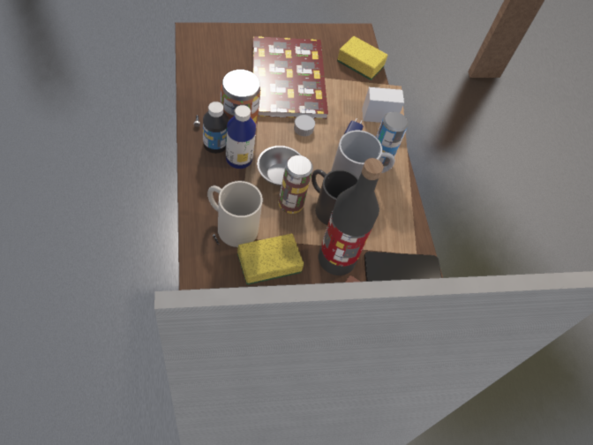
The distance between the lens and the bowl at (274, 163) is 1.26 metres.
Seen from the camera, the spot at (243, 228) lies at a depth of 1.08 metres.
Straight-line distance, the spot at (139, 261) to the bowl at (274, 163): 0.77 metres.
